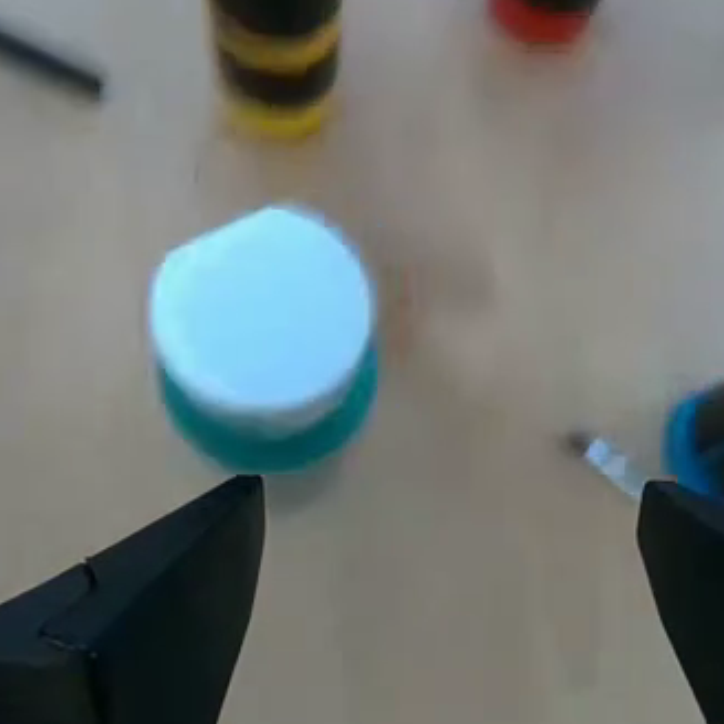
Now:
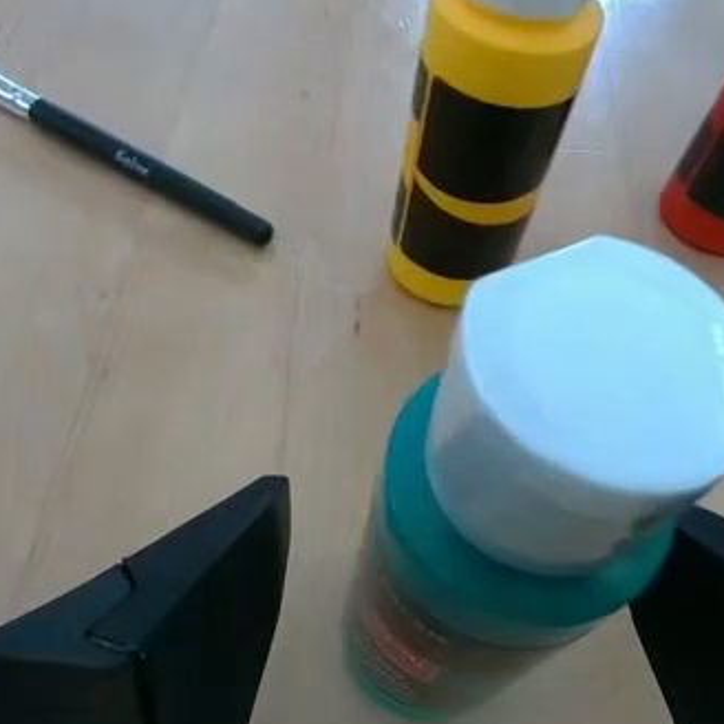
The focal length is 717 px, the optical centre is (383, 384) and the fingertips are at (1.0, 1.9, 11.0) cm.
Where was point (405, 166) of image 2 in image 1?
[209, 11]
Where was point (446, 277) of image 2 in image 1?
[272, 113]
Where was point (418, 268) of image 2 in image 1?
[244, 107]
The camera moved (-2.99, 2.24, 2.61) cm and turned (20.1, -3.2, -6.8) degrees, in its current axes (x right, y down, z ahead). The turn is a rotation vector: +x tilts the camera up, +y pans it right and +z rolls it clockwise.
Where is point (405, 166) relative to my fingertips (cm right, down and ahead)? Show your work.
Same point in image 1: (209, 11)
Lens distortion: small
Corrected for the turn = (209, 11) rotated by (-20.1, 3.2, 6.8) degrees = (294, 280)
Disparity in y = 280 - 166 = 114 px
Pixels from centre = 280 - 384 = -104 px
Depth = (focal length · move down - pixels from centre · move ahead) / disparity = (717 · 2.24 - (-104) · 2.61) / 114 = (1606.08 - (-271.44)) / 114 = 1877.52 / 114 = 16.5 cm
Right of the camera = (x - centre x) · depth / focal length = (405 - 383) · 16.5 / 717 = 0.5 cm
Down from the camera = (y - centre y) · depth / focal length = (166 - 384) · 16.5 / 717 = -5.0 cm
From the fingertips = (right, down, depth) - fingertips = (0.5, -5.0, 16.5) - (1.0, 1.9, 11.0) = (-0.5, -6.9, 5.5) cm
Is that point where the fingertips would close? no
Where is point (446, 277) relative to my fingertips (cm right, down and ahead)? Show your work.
Same point in image 1: (272, 113)
Lens distortion: small
Corrected for the turn = (272, 113) rotated by (-20.1, 3.2, 6.8) degrees = (335, 369)
Disparity in x = 335 - 446 = -111 px
Pixels from centre = 335 - 383 = -48 px
Depth = (focal length · move right - pixels from centre · move ahead) / disparity = (717 · (-2.99) - (-48) · 2.61) / (-111) = (-2143.83 - (-125.28)) / (-111) = -2018.55 / (-111) = 18.2 cm
Right of the camera = (x - centre x) · depth / focal length = (446 - 383) · 18.2 / 717 = 1.6 cm
Down from the camera = (y - centre y) · depth / focal length = (277 - 384) · 18.2 / 717 = -2.7 cm
From the fingertips = (right, down, depth) - fingertips = (1.6, -2.7, 18.2) - (1.0, 1.9, 11.0) = (0.6, -4.6, 7.2) cm
Is that point where the fingertips would close? no
